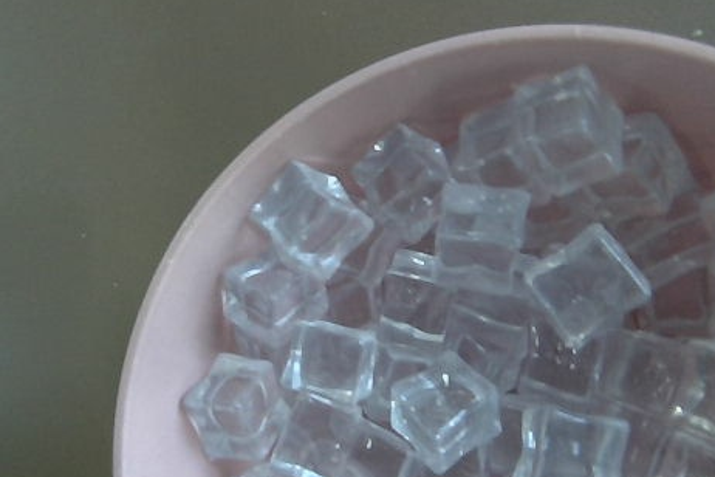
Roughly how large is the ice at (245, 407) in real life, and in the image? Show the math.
Real span ≈ 3.1 cm
Endpoints: (183, 405), (286, 409)
Apparent span = √((286 - 183)² + (409 - 405)²) = 103 px
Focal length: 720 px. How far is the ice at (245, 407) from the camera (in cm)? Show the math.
Distance from the camera = focal length × real span / apparent span = 720 × 3.1 / 103 = 21.7 cm
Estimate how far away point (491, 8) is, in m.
0.272
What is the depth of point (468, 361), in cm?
20.9
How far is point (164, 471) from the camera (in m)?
0.195
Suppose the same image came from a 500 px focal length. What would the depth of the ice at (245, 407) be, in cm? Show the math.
Distance from the camera = focal length × real span / apparent span = 500 × 3.1 / 103 = 15.0 cm
